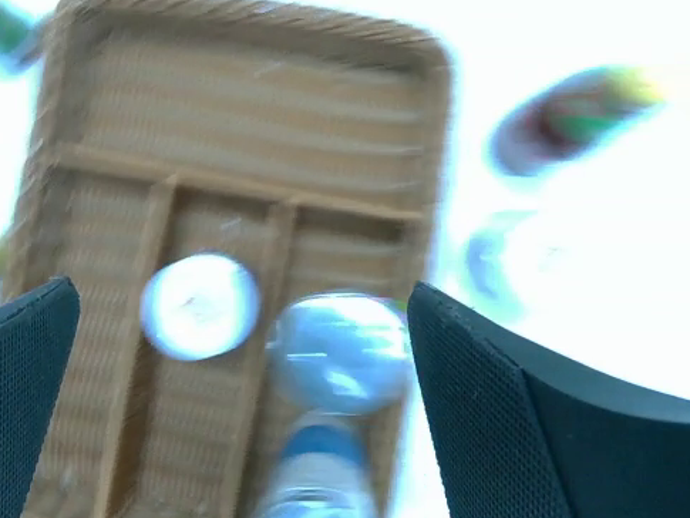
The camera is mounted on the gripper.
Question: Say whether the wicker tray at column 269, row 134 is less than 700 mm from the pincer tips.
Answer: Yes.

